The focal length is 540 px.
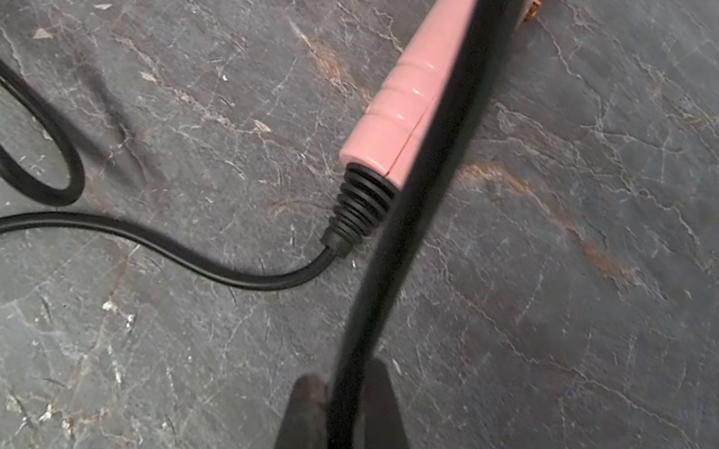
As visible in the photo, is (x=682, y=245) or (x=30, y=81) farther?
(x=682, y=245)

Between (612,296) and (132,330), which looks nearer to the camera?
(132,330)

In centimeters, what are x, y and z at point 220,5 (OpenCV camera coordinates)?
(-5.8, -8.5, 20.8)

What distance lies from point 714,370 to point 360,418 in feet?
0.72

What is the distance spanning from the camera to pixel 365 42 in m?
0.22

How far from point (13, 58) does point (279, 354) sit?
0.14 m

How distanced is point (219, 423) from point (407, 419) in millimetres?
66

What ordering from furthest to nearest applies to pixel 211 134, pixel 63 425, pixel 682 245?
pixel 682 245 → pixel 211 134 → pixel 63 425

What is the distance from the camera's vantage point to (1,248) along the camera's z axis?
17.6 cm

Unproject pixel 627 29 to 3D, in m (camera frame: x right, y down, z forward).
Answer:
(0.135, -0.093, 0.264)

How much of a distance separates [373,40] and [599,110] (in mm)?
112

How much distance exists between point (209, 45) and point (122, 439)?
0.13 m

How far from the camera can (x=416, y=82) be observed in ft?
0.62

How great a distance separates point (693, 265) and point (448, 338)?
0.398 feet

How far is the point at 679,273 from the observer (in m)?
0.25

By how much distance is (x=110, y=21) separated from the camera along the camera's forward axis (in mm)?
195

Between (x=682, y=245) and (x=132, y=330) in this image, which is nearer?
(x=132, y=330)

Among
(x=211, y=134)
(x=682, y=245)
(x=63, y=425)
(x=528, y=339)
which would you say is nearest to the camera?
(x=63, y=425)

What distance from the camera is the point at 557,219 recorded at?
236 millimetres

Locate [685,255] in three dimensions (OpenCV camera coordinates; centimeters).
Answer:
(14.3, 1.0, 25.1)

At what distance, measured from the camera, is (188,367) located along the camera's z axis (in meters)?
0.19

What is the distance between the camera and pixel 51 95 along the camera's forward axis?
18.6cm

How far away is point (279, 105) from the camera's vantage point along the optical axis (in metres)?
0.21
